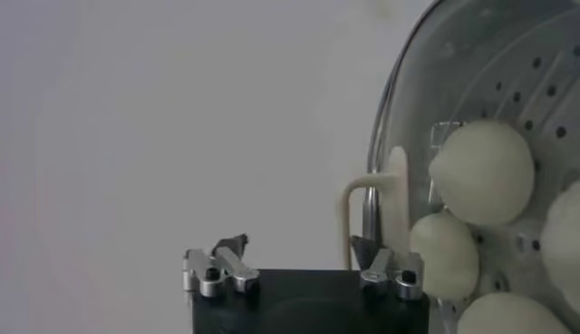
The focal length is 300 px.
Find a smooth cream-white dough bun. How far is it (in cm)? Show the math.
Pixel: (482, 163)
Edge pixels: (461, 127), (509, 222)
Apparent span = sqrt((509 - 461)^2 + (222 - 127)^2) = 106 px
Physical span: about 7.1 cm
Depth = focal length * physical span / apparent span = 300 * 7.1 / 106 = 20.1 cm
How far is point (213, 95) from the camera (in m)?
0.50
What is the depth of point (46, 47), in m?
0.49
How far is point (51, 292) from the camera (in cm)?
50.6
